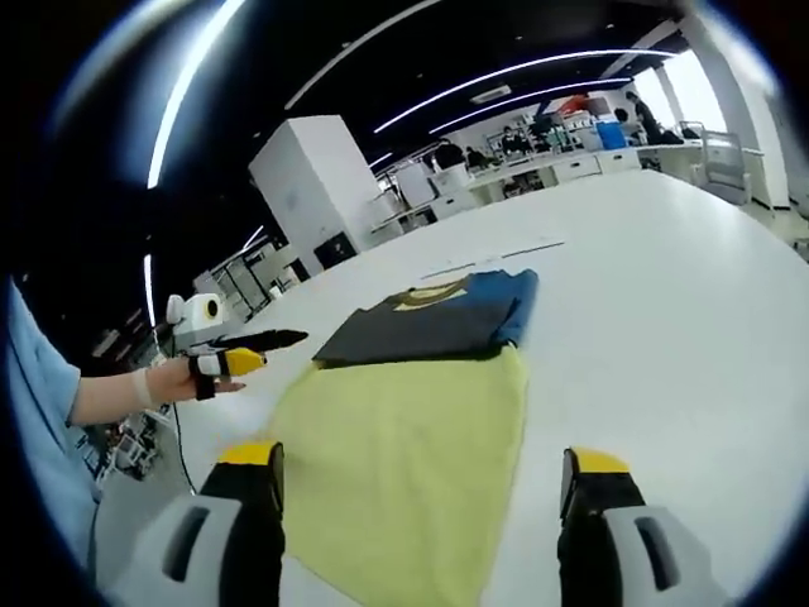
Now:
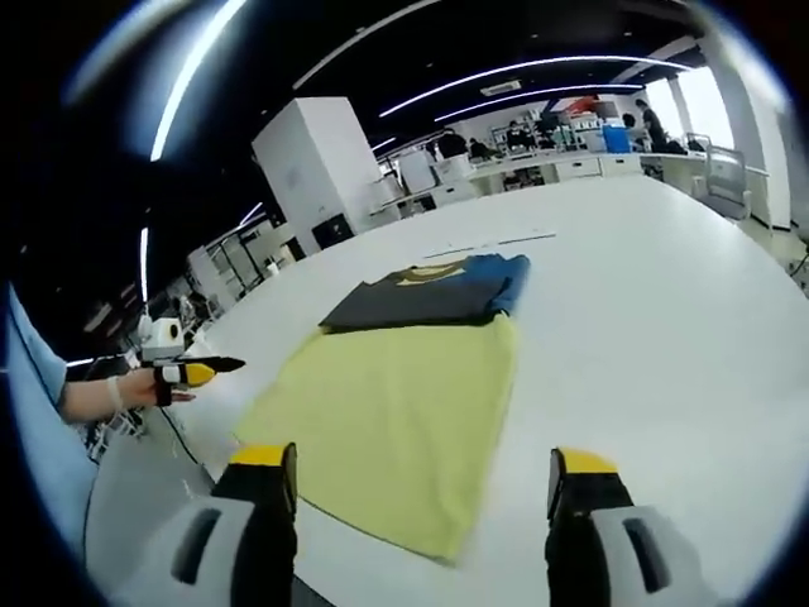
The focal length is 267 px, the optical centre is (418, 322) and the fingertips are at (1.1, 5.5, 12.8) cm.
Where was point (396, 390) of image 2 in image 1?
[394, 440]
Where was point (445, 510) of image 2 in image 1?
[438, 583]
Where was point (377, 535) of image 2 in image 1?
[366, 603]
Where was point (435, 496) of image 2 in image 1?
[433, 561]
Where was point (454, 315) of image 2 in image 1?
[457, 346]
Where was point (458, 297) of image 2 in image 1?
[460, 323]
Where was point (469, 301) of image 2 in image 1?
[473, 328]
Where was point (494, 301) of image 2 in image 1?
[501, 330]
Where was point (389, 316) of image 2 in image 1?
[387, 348]
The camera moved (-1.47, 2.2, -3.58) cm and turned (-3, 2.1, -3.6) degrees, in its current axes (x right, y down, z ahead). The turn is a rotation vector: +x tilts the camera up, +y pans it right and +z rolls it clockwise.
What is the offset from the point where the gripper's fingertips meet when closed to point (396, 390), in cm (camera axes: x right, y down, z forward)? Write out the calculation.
Match in image 1: (394, 440)
Lens distortion: too large to triangulate
Depth ≈ 25.9 cm
Right of the camera = (x - centre x) × depth / focal length = (396 - 418) × 25.9 / 267 = -2.1 cm
Down from the camera = (y - centre y) × depth / focal length = (390 - 322) × 25.9 / 267 = 6.6 cm
From the fingertips = (right, down, depth) - fingertips = (-2.1, 6.6, 25.9) - (1.1, 5.5, 12.8) = (-3.2, 1.1, 13.1) cm
Between the fingers? no
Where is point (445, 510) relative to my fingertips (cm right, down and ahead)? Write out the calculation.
Match in image 1: (438, 583)
Lens distortion: too large to triangulate
Depth ≈ 14.1 cm
Right of the camera ≈ 1.8 cm
Down from the camera ≈ 12.1 cm
From the fingertips = (right, down, depth) - fingertips = (1.8, 12.1, 14.1) - (1.1, 5.5, 12.8) = (0.7, 6.6, 1.3) cm
Between the fingers? no
